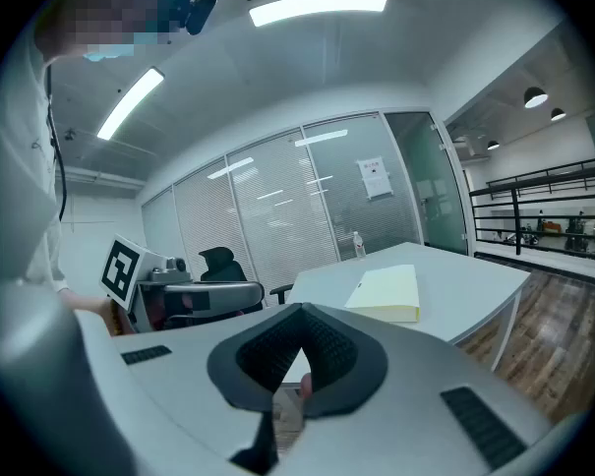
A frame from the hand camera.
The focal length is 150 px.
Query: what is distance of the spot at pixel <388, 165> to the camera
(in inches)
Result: 59.4
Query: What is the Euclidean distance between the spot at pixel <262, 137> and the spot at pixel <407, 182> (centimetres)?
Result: 191.2
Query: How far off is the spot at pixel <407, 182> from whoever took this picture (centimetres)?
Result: 148.5
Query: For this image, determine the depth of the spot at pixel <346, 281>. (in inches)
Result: 31.8
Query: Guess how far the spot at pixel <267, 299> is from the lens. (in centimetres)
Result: 187.6
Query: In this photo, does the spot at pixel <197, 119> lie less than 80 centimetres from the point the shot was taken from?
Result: No
